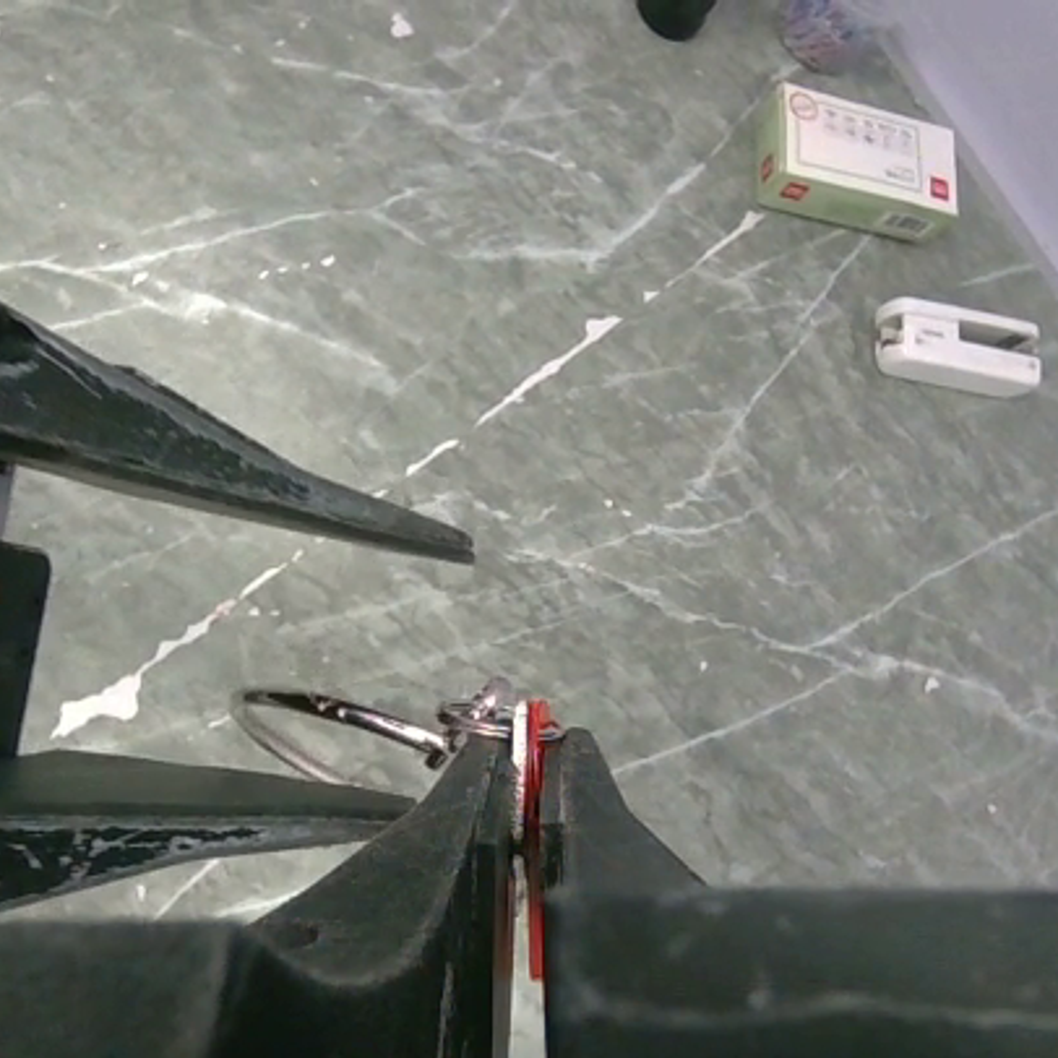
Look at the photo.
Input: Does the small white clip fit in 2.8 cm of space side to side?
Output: No.
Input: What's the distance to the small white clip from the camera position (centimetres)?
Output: 57
